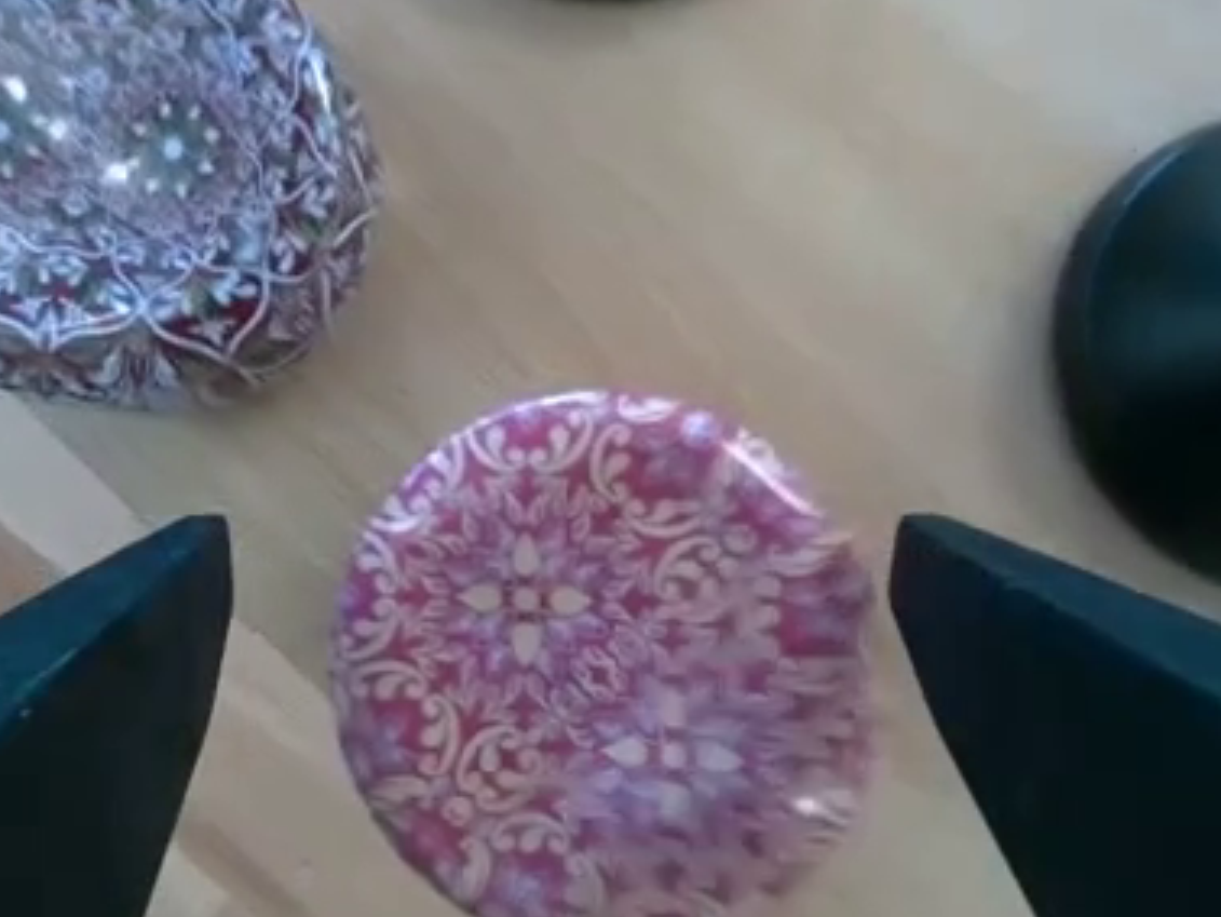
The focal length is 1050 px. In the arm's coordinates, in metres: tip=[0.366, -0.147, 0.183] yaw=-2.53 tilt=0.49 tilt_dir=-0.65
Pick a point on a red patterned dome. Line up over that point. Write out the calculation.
Red patterned dome: pixel (600, 649)
Spot straight below the gripper: (587, 550)
Error right in the picture ≈ 0.001 m
Error up in the picture ≈ -0.011 m
Picture right, in the arm's axes = (cos(yaw), sin(yaw)) = (cos(-2.53), sin(-2.53)) = (-0.819, -0.574)
Picture up, in the arm's axes = (-sin(yaw), cos(yaw)) = (0.574, -0.819)
Move = error right × picture right + error up × picture up = 0.001 × (-0.819, -0.574) + (-0.011) × (0.574, -0.819) = (-0.007, 0.008) m
Goal = tip + move = (0.366, -0.147) + (-0.007, 0.008) = (0.359, -0.139) m
Distance to move = √((-0.007)² + 0.008²) = 0.011 m
Lined up before the move (within 0.02 m)? 0.011 < 0.02, so yes
